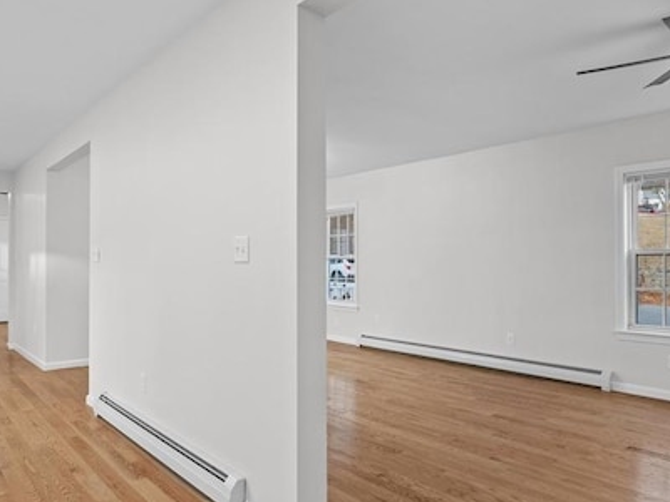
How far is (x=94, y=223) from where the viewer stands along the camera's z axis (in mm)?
4183

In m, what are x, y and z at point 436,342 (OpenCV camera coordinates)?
(1.28, 1.18, 6.86)

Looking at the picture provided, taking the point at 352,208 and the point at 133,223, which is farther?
the point at 352,208

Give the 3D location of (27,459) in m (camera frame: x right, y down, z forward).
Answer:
(-1.89, 1.28, 3.02)

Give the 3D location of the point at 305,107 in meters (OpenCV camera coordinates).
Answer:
(-0.13, -0.60, 2.24)

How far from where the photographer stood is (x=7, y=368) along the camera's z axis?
568 centimetres

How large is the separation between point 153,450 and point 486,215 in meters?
4.70

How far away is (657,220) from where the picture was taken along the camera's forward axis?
521 cm

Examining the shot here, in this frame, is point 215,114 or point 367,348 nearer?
point 215,114

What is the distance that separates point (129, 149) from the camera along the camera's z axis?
368 cm

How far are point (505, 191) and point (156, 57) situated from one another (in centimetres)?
424

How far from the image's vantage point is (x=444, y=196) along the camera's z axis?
22.5ft

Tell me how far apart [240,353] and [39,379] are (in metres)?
3.86

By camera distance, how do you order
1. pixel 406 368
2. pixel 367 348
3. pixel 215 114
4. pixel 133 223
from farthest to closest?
1. pixel 367 348
2. pixel 406 368
3. pixel 133 223
4. pixel 215 114

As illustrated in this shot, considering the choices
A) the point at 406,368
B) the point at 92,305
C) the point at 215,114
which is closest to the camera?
the point at 215,114

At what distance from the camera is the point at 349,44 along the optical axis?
3391 mm

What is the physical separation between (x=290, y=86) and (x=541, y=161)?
14.4ft

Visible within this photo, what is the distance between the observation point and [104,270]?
4.02 meters

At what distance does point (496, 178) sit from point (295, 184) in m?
4.60

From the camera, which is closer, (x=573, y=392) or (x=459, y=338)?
(x=573, y=392)

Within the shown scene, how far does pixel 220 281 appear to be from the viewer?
104 inches

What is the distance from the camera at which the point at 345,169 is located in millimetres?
7668

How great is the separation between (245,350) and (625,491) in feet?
7.16
